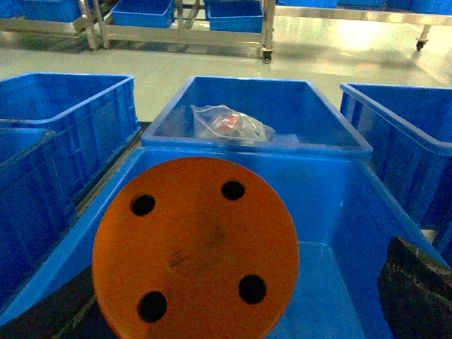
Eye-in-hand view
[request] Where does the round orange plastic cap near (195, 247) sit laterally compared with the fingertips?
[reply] Roughly 17 mm left.
